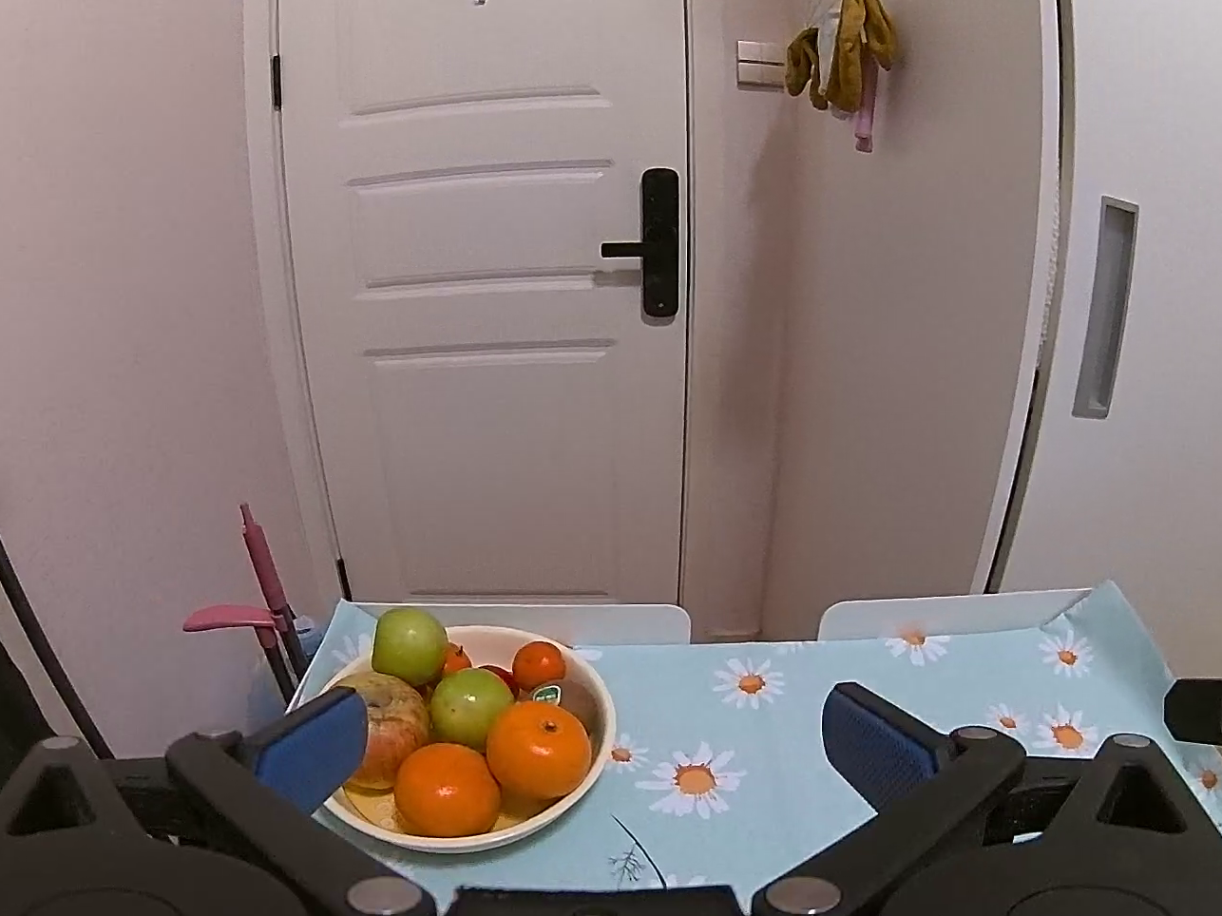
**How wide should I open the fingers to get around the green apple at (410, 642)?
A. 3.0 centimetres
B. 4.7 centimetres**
B. 4.7 centimetres

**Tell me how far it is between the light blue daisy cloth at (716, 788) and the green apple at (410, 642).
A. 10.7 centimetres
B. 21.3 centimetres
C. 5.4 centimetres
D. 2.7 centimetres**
B. 21.3 centimetres

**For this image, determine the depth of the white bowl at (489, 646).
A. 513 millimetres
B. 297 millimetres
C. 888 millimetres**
A. 513 millimetres

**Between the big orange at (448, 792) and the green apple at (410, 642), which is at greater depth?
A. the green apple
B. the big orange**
A. the green apple

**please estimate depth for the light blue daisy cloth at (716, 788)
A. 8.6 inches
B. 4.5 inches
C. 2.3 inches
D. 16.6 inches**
D. 16.6 inches

